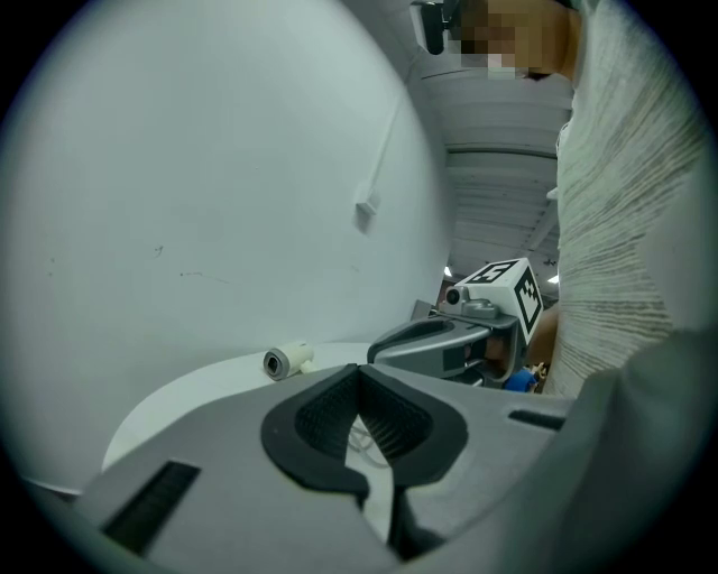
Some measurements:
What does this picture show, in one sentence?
It shows a fisheye view from a gripper facing a white table with a cream cylindrical object on it, with another gripper and a person to the right.
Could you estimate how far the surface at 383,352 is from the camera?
Somewhere near 11.5 cm.
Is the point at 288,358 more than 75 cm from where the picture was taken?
Nope
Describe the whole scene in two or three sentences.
A fisheye view looks over the gray and black jaws of a gripper toward a white table against a white wall. A small cream-colored cylindrical object with a dark end lies on the table, and a second gripper with black-and-white square markers is nearby. A person in a light, textured top is on the right, under a white ceiling.
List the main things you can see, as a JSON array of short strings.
["gripper with black jaws in the foreground", "second gripper with black-and-white markers", "cream cylindrical object with a dark end", "white table", "white wall", "person in a light top", "white ceiling"]
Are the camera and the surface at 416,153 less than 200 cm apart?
Yep
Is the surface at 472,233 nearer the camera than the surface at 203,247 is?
Nope
